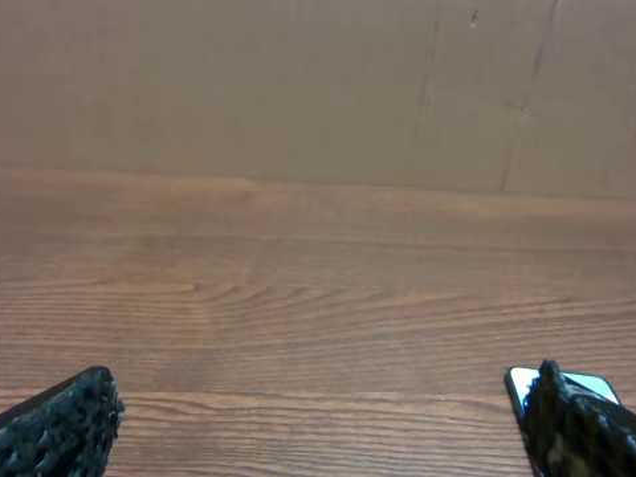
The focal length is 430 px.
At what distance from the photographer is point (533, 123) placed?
23.04 inches

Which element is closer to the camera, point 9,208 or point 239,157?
point 9,208

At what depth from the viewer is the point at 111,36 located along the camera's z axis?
0.522m

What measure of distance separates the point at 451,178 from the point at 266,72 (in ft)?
0.968

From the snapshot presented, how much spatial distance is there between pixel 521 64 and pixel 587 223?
228 millimetres

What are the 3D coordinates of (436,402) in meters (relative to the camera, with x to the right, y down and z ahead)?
(0.083, 0.114, 0.298)

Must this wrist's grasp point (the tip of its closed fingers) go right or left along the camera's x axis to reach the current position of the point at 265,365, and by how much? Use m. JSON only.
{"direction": "left", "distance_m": 0.040}

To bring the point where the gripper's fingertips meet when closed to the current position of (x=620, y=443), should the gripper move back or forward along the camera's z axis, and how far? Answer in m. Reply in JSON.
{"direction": "back", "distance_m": 0.027}

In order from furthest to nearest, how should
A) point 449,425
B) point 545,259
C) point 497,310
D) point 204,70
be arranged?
point 204,70, point 545,259, point 497,310, point 449,425

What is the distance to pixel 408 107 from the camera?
57.2cm

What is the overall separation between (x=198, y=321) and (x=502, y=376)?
243 mm

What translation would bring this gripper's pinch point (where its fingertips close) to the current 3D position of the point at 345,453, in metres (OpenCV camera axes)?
(0.015, 0.098, 0.166)

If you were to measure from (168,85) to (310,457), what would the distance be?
0.477m

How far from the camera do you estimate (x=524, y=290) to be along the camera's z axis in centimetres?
42.1

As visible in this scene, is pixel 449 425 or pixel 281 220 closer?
pixel 449 425

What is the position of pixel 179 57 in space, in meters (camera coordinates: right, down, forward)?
(-0.171, -0.224, 0.535)

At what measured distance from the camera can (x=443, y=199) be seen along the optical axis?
600 mm

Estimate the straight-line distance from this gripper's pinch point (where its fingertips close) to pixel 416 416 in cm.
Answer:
22.0

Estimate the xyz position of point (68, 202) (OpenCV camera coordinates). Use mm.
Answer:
(-296, -43, 518)

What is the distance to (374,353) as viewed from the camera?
1.102 feet

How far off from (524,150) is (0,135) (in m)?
0.714

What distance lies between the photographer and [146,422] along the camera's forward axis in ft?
0.891

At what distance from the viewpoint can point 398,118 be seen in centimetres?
57.8

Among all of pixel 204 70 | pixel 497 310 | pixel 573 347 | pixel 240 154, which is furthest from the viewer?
pixel 240 154

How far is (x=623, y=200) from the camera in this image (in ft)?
2.106

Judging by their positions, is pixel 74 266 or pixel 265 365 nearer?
pixel 265 365
